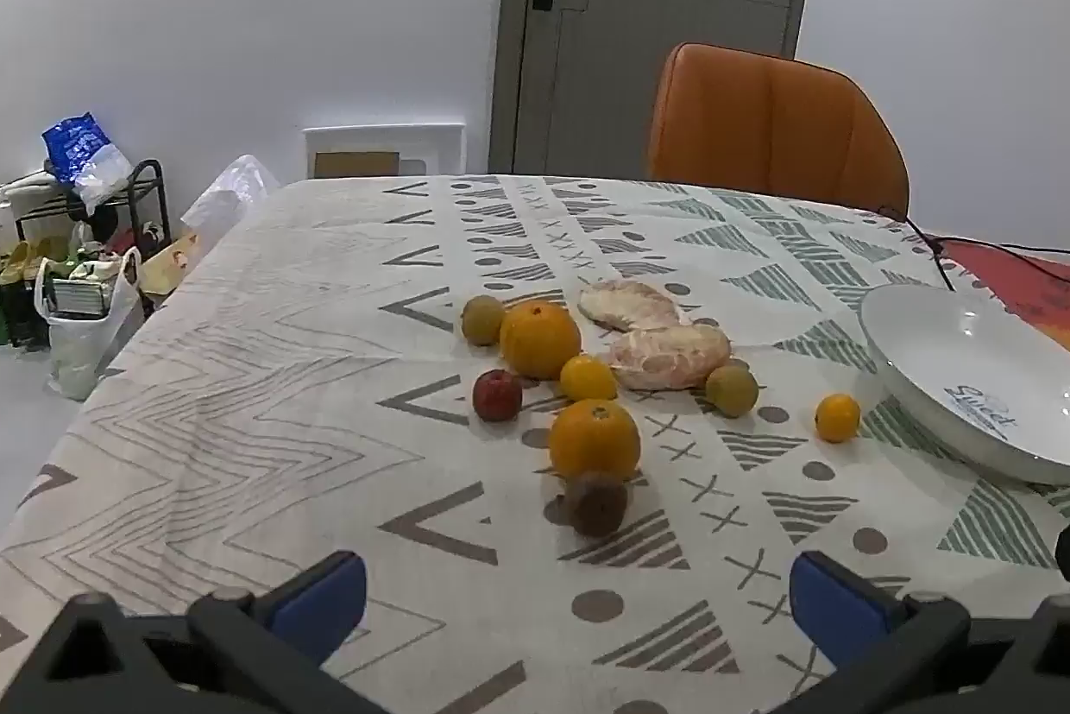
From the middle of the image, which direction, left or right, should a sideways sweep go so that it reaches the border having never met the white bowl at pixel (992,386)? Left
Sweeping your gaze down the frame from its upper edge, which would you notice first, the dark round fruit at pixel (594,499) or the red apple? The red apple
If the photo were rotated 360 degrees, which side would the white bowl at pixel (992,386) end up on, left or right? Right
